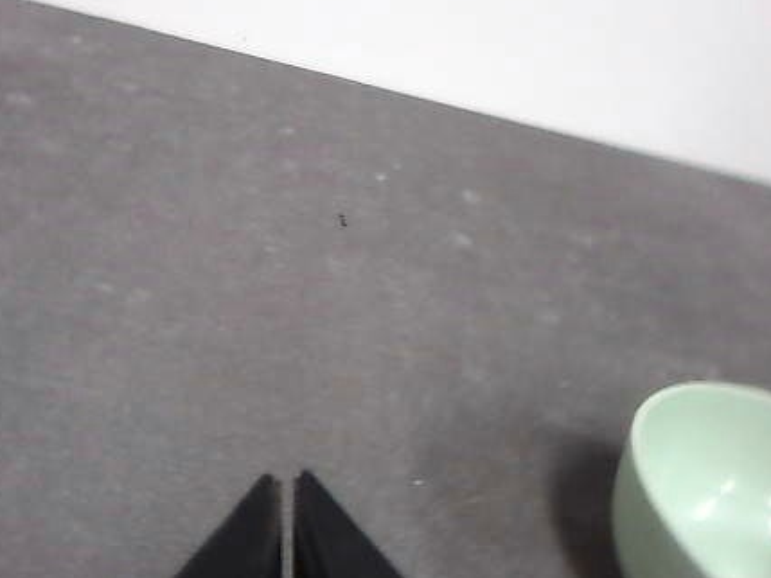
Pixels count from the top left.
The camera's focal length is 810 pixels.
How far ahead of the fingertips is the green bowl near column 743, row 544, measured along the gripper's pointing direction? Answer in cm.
To be level with the green bowl near column 743, row 544, the gripper must still advance 15.2 centimeters.
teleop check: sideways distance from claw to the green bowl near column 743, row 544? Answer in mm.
To line the gripper up with the green bowl near column 743, row 544, it needs to move 170 millimeters right.
